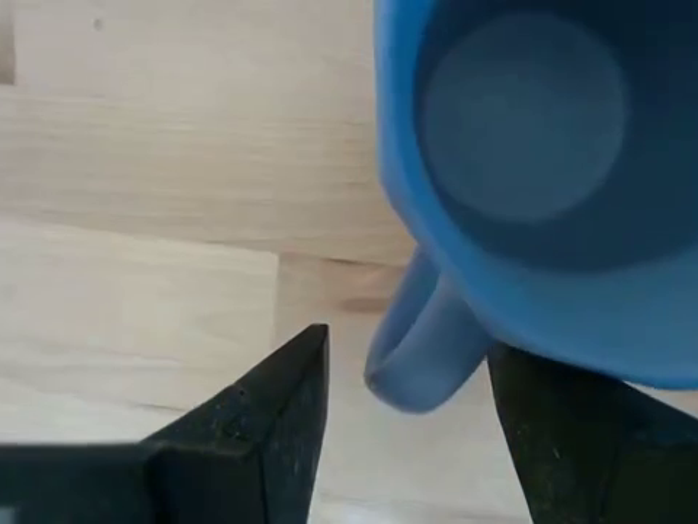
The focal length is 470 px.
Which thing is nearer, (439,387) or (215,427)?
(215,427)

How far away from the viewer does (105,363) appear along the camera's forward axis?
18.2 centimetres

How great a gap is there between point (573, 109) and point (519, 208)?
34mm

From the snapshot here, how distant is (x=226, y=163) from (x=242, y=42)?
0.039 metres

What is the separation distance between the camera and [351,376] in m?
0.173

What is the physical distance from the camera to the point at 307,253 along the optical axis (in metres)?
0.165

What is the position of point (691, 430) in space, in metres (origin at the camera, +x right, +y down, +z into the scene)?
(0.044, 0.022, 0.059)

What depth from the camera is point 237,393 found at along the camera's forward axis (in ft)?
0.232

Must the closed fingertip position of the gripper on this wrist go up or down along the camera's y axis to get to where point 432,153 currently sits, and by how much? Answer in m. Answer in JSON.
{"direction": "up", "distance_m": 0.053}

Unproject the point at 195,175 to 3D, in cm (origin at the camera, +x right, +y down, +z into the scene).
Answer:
(-5.2, -3.0, 16.3)

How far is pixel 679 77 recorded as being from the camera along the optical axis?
12.2 cm

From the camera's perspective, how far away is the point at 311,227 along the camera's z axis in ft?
0.533

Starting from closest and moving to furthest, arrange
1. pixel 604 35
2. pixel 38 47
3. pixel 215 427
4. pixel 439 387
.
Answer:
pixel 215 427, pixel 439 387, pixel 604 35, pixel 38 47

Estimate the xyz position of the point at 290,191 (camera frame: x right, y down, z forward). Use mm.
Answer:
(-20, -24, 161)

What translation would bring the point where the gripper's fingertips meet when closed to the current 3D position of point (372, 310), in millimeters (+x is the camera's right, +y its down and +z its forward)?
(-6, -1, 58)

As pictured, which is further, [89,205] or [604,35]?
[89,205]

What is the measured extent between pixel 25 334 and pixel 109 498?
180 millimetres

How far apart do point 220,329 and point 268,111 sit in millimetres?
79

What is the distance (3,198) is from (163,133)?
6.6 cm

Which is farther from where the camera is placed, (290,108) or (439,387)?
(290,108)

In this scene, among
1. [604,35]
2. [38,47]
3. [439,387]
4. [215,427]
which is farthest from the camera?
[38,47]

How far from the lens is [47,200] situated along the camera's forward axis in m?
0.171

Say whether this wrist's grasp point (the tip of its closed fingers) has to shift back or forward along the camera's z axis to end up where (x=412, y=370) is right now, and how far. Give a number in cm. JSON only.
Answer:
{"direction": "back", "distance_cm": 2.0}

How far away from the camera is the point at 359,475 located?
18.1cm

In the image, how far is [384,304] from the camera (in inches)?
6.51

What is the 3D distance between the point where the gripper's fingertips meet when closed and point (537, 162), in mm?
78

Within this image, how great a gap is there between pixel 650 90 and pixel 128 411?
0.210m
